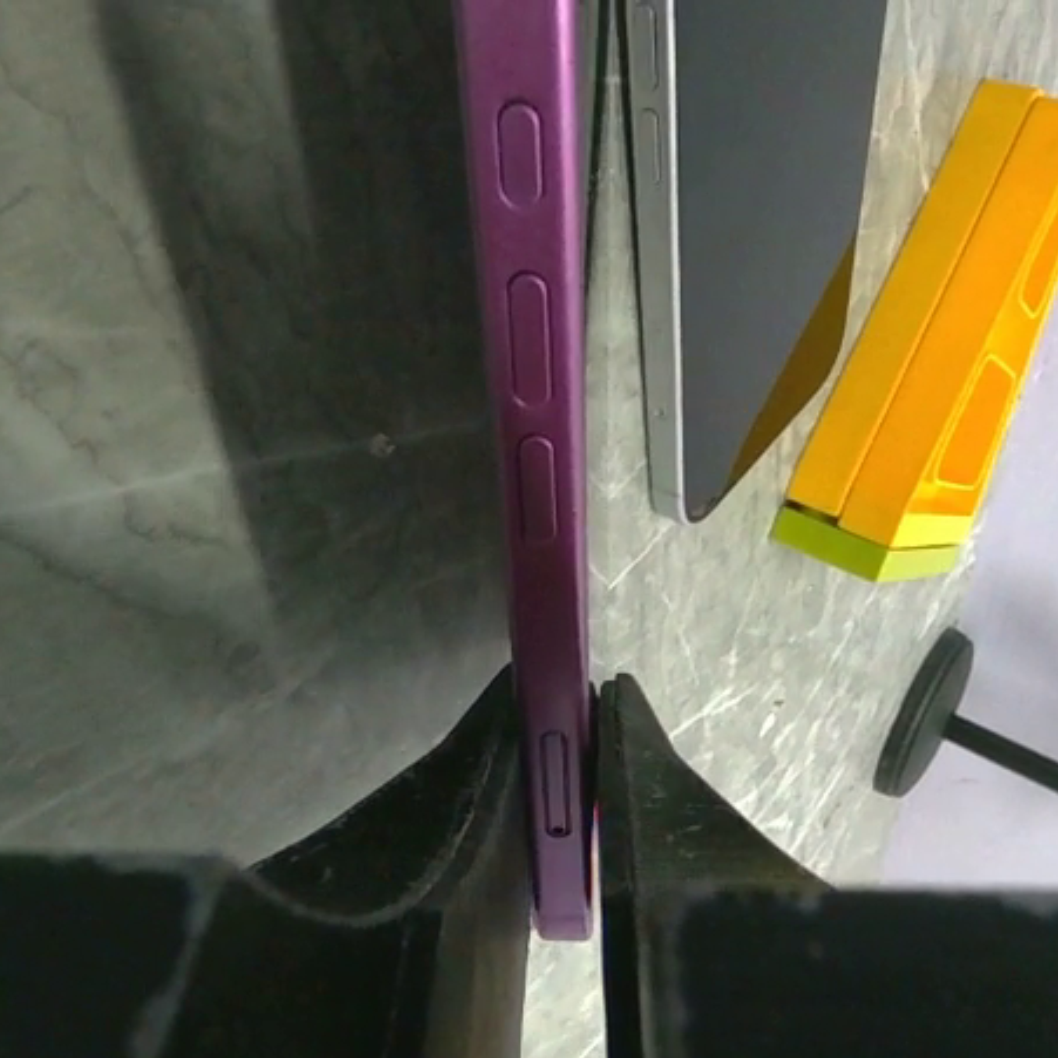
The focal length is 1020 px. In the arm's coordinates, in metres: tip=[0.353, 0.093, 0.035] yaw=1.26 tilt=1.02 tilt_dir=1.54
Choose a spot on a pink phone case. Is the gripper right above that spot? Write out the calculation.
Pink phone case: at (538, 421)
Where the gripper would land: (444, 628)
Error right in the picture ≈ -0.023 m (measured in the arm's xy plane; from this camera angle, the point appears right of the landing spot)
Error up in the picture ≈ 0.060 m
Picture right, in the arm's axes = (cos(yaw), sin(yaw)) = (cos(1.26), sin(1.26)) = (0.306, 0.952)
Picture up, in the arm's axes = (-sin(yaw), cos(yaw)) = (-0.952, 0.306)
Move = error right · picture right + error up · picture up = -0.023 · (0.306, 0.952) + 0.060 · (-0.952, 0.306) = (-0.064, -0.004) m
New position = tip + move = (0.353, 0.093) + (-0.064, -0.004) = (0.289, 0.089) m
Length of the move = √((-0.064)² + (-0.004)²) = 0.064 m
Lined up (within 0.02 m)? 0.064 ≥ 0.02, so no
